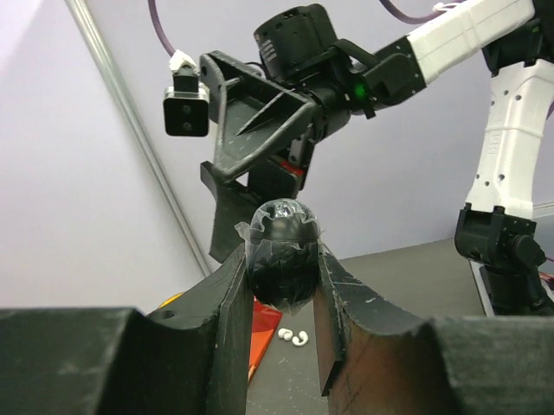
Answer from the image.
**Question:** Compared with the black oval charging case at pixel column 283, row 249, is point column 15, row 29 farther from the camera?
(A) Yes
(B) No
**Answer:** A

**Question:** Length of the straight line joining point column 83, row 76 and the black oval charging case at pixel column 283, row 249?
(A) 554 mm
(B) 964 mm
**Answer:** B

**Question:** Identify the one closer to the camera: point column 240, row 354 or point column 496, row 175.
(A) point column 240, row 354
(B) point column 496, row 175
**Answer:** A

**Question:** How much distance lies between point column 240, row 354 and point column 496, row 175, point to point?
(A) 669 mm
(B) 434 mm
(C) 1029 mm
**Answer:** B

